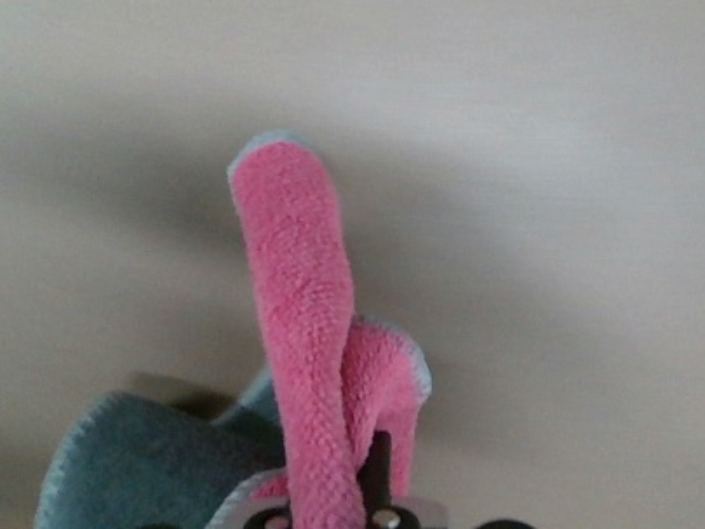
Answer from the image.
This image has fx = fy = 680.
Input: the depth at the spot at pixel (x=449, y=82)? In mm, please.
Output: about 214 millimeters
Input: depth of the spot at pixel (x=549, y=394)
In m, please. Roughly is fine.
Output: about 0.23 meters
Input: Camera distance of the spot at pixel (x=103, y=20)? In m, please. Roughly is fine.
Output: about 0.22 meters
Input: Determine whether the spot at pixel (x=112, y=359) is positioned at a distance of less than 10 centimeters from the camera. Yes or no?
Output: no
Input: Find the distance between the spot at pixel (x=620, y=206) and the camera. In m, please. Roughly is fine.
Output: about 0.22 meters
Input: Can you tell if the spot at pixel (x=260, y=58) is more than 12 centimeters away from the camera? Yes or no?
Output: yes
